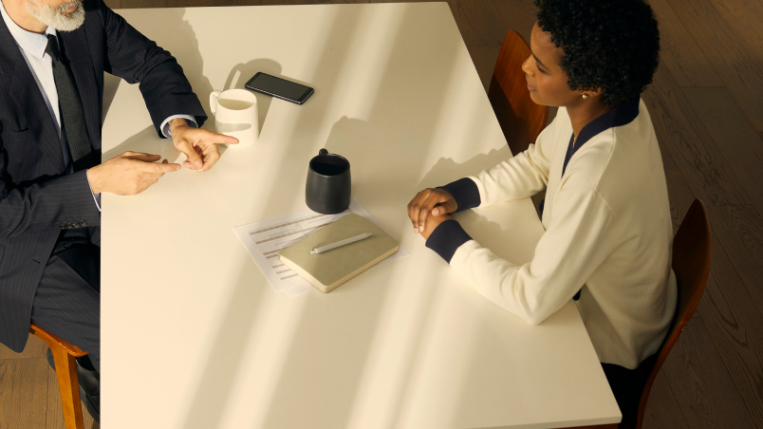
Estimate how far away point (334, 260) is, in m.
1.51
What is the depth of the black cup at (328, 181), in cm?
158.2
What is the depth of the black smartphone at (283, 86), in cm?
192.6
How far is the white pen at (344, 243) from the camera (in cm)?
152.0
